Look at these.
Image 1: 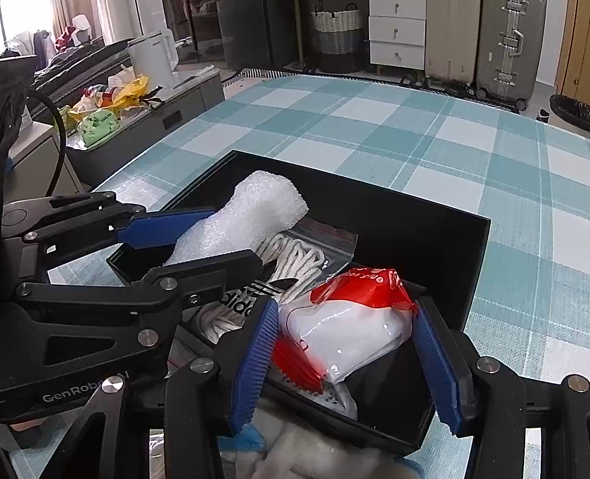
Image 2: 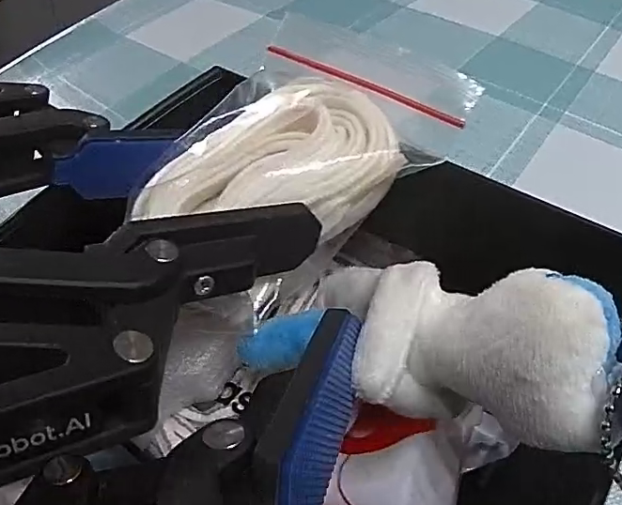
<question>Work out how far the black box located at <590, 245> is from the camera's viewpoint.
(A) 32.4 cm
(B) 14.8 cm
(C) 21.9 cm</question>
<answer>(B)</answer>
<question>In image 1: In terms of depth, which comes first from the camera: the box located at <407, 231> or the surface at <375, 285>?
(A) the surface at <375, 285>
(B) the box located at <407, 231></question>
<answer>(A)</answer>
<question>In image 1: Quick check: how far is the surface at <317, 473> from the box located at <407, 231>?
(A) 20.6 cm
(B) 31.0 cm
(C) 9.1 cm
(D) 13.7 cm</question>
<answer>(D)</answer>
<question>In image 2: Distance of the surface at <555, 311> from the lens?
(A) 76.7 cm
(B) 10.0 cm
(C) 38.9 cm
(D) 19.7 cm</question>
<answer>(B)</answer>
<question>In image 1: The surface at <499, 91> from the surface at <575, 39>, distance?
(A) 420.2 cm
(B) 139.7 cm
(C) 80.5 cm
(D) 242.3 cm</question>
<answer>(C)</answer>
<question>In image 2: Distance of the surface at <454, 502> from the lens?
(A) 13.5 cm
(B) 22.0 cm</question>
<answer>(A)</answer>
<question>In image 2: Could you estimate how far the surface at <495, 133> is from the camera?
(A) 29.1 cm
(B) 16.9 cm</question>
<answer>(A)</answer>
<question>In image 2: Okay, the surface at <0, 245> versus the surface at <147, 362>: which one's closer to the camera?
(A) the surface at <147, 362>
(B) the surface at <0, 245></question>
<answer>(A)</answer>
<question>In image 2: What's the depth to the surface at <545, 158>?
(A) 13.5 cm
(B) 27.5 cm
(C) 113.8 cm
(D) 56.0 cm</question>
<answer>(B)</answer>
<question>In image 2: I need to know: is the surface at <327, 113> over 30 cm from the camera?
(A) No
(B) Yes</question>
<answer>(A)</answer>
